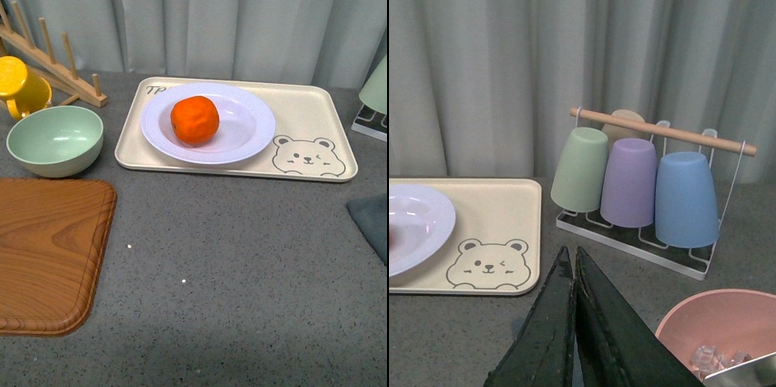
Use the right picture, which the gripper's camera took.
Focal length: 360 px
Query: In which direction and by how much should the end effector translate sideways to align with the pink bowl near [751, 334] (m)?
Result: 0.204 metres right
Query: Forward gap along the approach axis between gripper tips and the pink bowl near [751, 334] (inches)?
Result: 5.9 inches
